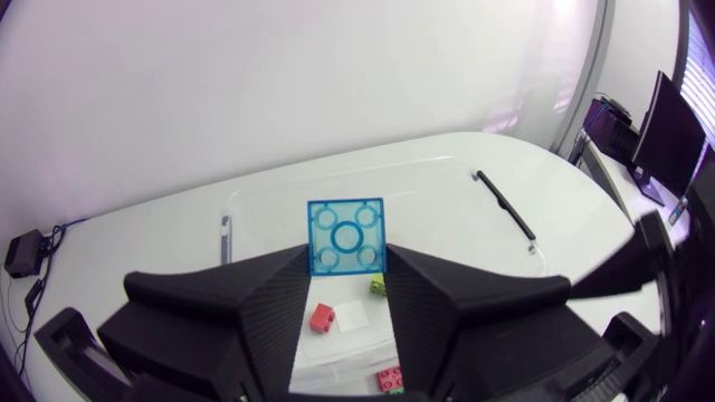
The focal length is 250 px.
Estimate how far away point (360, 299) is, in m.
0.331
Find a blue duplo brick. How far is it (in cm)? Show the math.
Pixel: (348, 233)
Edges: (307, 238), (384, 235)
Span in the image = sqrt((384 - 307)^2 + (238 - 235)^2) = 77 px
Physical span: about 3.2 cm
Distance = focal length * physical span / span in the image = 250 * 3.2 / 77 = 10.4 cm
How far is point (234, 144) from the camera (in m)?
0.478
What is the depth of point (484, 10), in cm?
47.4
